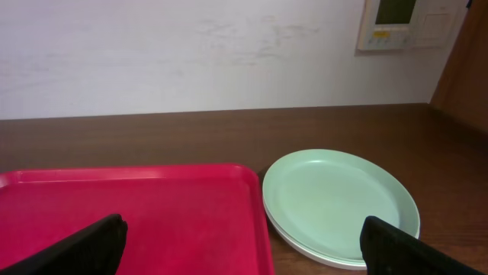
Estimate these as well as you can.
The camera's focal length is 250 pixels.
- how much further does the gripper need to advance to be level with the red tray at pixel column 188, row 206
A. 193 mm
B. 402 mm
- A.
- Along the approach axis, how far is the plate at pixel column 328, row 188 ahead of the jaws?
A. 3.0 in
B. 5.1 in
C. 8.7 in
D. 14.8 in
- C.
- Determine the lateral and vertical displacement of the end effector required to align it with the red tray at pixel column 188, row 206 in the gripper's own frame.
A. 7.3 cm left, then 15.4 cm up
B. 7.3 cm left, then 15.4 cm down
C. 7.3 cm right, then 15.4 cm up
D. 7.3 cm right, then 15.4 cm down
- B.
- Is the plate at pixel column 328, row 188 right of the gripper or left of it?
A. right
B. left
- A.
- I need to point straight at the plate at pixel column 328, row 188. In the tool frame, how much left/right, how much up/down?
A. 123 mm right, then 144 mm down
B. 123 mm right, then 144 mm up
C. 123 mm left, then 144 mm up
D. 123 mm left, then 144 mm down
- A.
